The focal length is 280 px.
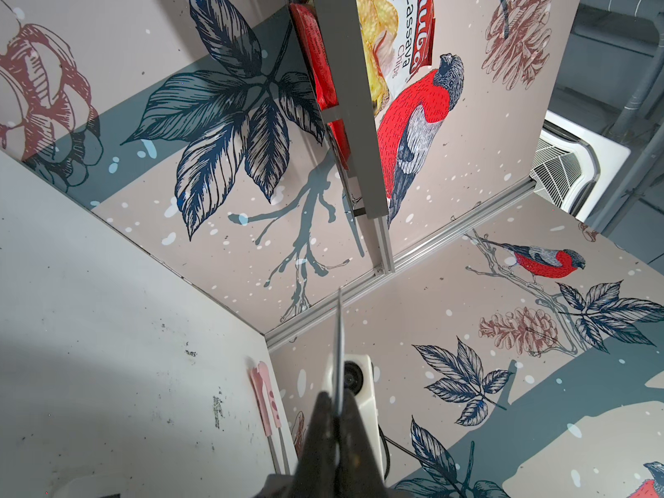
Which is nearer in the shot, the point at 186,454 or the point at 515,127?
the point at 186,454

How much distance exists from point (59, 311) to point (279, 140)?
356 millimetres

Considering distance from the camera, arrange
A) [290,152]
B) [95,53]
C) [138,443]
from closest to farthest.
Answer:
[138,443], [95,53], [290,152]

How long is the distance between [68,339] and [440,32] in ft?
2.113

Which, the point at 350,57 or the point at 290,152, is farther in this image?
the point at 290,152

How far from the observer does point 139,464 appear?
28.2 centimetres

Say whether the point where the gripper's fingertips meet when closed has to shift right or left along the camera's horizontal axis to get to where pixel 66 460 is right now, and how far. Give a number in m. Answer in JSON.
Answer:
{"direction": "left", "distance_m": 0.210}

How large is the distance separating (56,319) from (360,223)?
1.868 ft

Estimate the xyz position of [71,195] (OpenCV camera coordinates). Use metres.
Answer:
(-0.363, -0.070, 0.389)

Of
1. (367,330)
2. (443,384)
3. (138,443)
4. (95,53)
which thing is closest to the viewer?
(138,443)

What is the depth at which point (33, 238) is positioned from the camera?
28.7 cm

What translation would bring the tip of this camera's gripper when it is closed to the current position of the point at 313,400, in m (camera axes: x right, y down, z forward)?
(-0.048, 0.327, 0.657)

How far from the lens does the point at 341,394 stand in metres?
0.090

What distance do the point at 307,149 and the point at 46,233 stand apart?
37.3 centimetres

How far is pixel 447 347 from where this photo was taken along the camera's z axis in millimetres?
718

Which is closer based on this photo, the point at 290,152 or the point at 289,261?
the point at 290,152

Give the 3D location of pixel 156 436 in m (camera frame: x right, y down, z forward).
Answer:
(-0.195, 0.194, 0.316)

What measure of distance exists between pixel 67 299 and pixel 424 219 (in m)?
0.762

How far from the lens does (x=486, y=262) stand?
0.801 m

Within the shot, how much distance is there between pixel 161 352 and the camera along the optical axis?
38.5 centimetres

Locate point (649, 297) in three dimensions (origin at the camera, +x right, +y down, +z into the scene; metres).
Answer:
(0.730, 0.105, 0.642)

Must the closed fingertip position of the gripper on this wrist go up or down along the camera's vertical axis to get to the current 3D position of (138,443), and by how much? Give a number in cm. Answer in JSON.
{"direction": "down", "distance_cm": 13.6}

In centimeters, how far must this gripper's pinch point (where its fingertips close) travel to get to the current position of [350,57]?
28.0

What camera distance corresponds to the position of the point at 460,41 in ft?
1.640

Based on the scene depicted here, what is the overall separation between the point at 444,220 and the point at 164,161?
0.741m

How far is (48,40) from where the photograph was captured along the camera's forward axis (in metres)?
0.293

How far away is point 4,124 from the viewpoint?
1.036 ft
